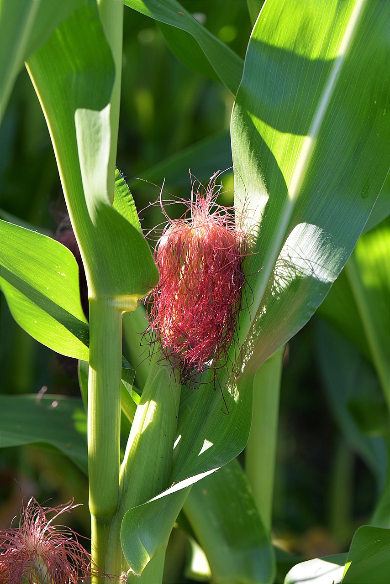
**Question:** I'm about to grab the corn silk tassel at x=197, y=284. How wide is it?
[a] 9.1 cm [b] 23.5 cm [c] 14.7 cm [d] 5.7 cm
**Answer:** d

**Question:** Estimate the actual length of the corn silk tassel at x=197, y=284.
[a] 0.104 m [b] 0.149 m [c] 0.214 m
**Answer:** b

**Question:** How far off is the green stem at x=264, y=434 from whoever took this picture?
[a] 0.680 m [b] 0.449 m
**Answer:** a

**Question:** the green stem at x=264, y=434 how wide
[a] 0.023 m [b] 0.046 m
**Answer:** a

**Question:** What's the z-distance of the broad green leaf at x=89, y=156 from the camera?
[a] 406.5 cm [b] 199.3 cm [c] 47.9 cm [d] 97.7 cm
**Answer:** c

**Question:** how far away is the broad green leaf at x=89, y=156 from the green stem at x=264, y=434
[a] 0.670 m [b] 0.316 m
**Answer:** b

